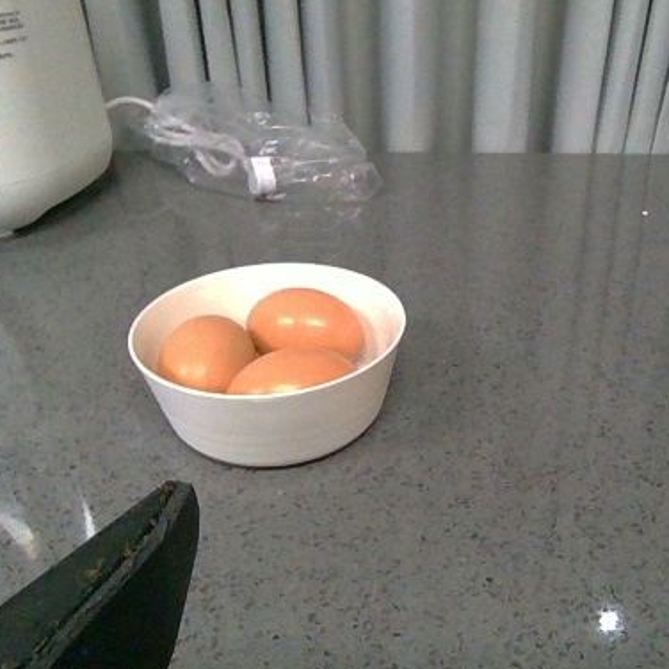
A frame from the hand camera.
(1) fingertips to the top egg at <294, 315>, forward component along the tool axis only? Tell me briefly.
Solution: 21.6 cm from the fingertips.
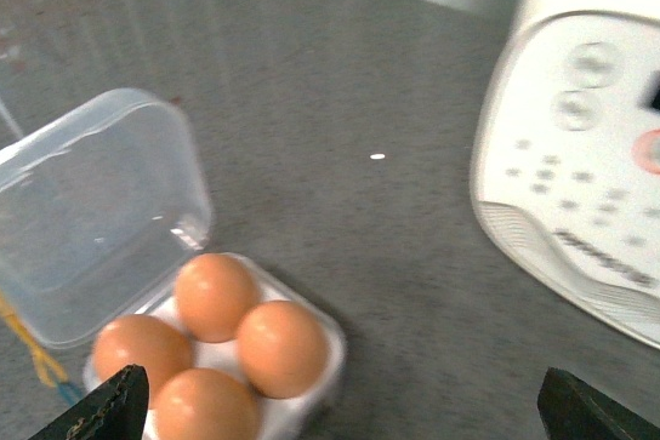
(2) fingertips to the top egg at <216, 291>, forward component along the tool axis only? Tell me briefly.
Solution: 12.0 cm from the fingertips.
